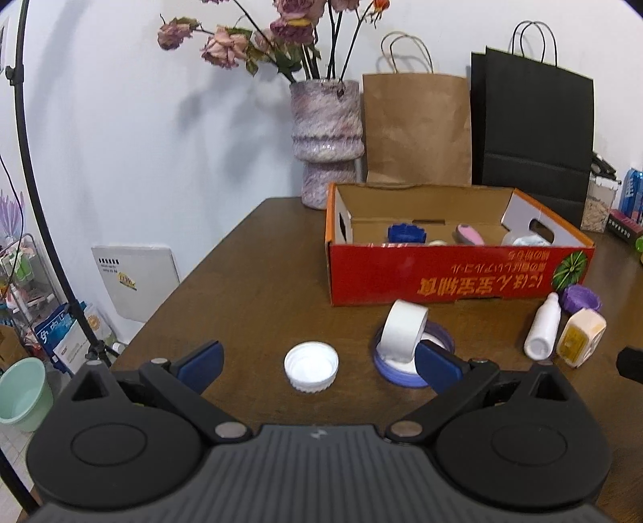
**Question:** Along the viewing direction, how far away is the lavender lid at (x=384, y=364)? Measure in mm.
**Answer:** 222

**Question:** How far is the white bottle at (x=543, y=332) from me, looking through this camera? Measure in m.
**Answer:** 0.207

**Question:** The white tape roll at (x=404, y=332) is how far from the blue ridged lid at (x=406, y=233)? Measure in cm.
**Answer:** 22.3

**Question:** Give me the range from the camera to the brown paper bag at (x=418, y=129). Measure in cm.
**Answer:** 49.3

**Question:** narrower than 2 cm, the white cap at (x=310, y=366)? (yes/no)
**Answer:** No.

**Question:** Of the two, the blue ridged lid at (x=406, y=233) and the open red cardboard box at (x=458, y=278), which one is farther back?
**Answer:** blue ridged lid

